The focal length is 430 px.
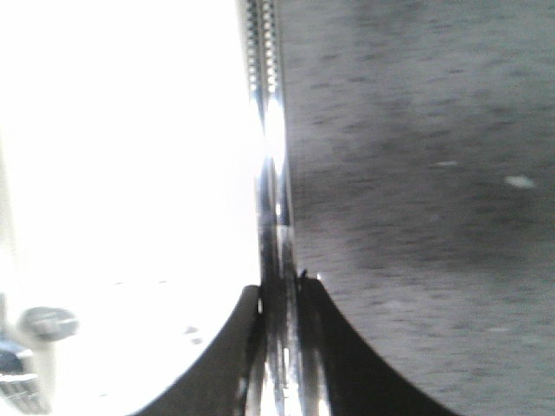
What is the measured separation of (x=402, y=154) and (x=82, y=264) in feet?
0.515

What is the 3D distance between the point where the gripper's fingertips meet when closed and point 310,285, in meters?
0.013

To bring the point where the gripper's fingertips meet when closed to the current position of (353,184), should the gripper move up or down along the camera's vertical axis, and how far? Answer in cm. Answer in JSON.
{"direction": "up", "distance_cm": 3.8}

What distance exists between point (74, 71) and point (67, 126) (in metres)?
0.025

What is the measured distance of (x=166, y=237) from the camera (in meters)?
0.199

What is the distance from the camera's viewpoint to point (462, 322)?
190 millimetres

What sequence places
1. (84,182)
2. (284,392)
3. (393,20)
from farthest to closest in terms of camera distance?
(84,182) → (393,20) → (284,392)

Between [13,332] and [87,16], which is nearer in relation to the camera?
[87,16]

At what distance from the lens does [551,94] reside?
176 millimetres

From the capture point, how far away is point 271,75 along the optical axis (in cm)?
9.4

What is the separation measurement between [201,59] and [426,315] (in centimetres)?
15.1

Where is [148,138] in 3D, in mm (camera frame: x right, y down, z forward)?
(-57, -27, 195)

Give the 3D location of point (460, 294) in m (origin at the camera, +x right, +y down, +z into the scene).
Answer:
(0.082, 0.042, 0.189)

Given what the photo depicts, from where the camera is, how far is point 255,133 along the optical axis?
3.99 inches

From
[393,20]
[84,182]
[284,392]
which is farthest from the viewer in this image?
[84,182]

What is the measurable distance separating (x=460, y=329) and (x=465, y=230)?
4.4 cm

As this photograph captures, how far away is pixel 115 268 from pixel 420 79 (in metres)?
0.162

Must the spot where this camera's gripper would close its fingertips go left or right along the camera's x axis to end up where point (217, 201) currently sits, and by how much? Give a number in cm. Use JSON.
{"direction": "left", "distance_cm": 2.9}

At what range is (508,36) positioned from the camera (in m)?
0.176

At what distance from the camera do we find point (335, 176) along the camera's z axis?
0.621 feet

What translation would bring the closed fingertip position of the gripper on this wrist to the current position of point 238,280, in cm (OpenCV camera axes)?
(-2.0, 0.6, 8.1)

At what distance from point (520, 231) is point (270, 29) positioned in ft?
0.485

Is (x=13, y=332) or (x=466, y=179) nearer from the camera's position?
(x=466, y=179)

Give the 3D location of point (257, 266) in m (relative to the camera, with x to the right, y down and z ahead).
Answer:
(-0.008, 0.031, 0.196)

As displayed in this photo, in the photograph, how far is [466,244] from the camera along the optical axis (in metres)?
0.186

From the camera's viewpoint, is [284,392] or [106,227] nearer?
[284,392]

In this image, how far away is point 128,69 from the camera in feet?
0.632
